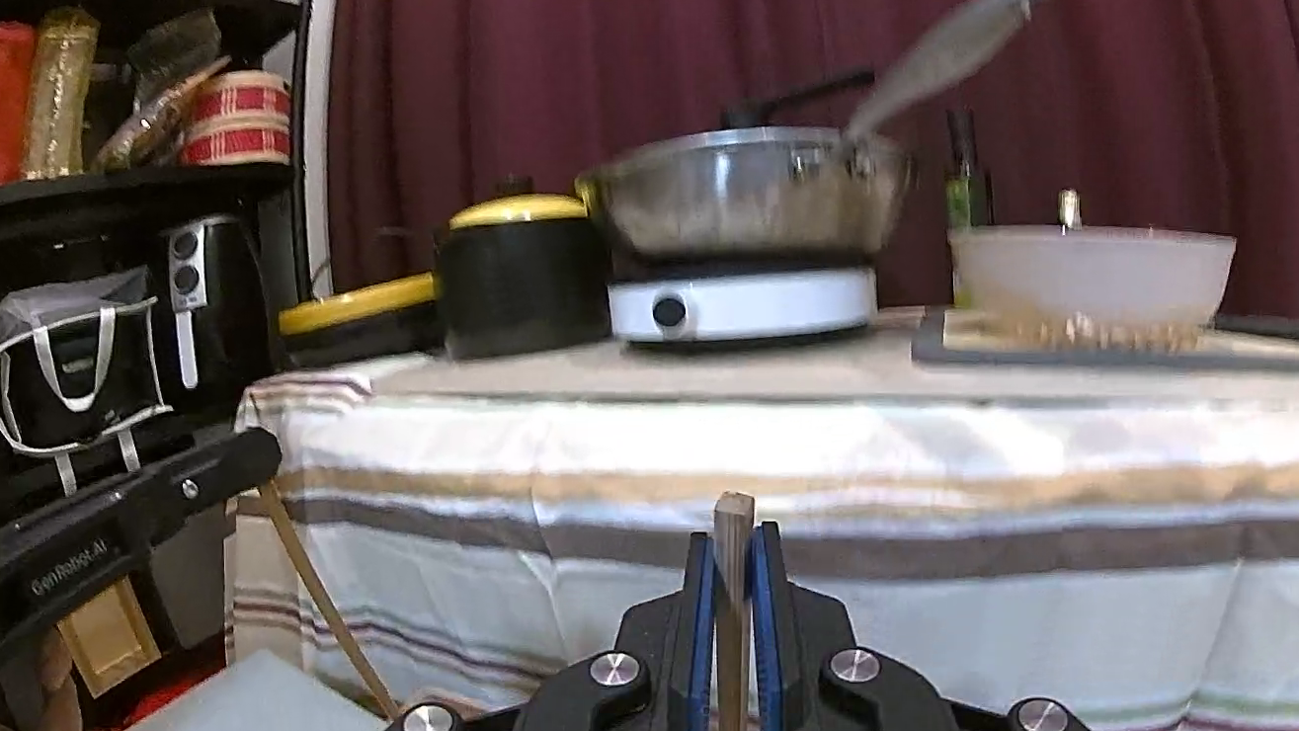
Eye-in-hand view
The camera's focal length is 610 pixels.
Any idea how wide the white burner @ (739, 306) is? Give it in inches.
Approximately 2.0 in.

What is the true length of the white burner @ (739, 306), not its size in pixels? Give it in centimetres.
That's around 23.3 cm.

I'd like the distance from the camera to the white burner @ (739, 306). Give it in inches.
18.1 in or so.

